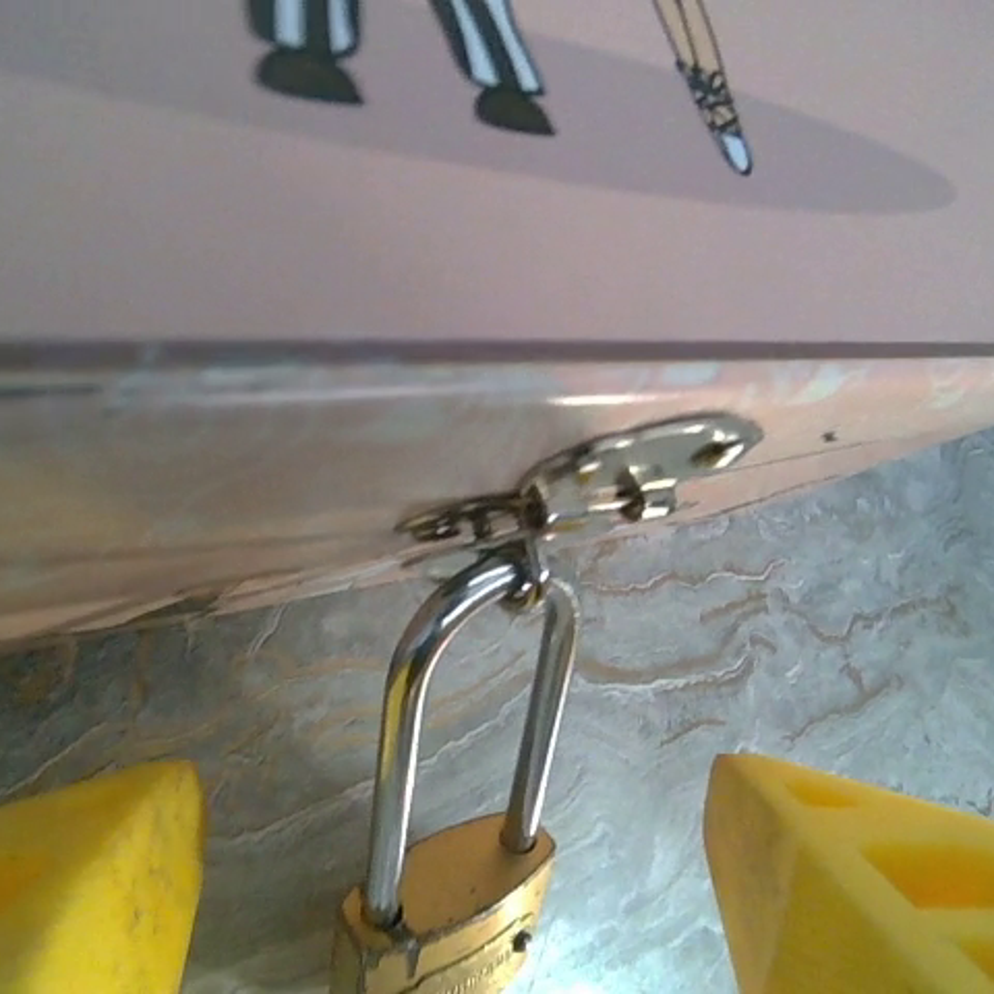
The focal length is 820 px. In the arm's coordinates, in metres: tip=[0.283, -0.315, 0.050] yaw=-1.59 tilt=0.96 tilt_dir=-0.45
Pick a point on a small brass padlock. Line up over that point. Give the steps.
Small brass padlock: pixel (437, 922)
Where the gripper would land: (338, 811)
Gap right in the picture: about 0.003 m
Gap up in the picture: about -0.013 m
Picture right, in the arm's axes = (cos(yaw), sin(yaw)) = (cos(-1.59), sin(-1.59)) = (-0.019, -1.000)
Picture up, in the arm's axes = (-sin(yaw), cos(yaw)) = (1.000, -0.019)
Move = gap right * picture right + gap up * picture up = 0.003 * (-0.019, -1.000) + (-0.013) * (1.000, -0.019) = (-0.013, -0.003) m
Target = tip + move = (0.283, -0.315) + (-0.013, -0.003) = (0.270, -0.318) m
Length of the move = sqrt((-0.013)^2 + (-0.003)^2) = 0.013 m
Lined up to begin with (within 0.02 m)? 0.013 < 0.02, so yes
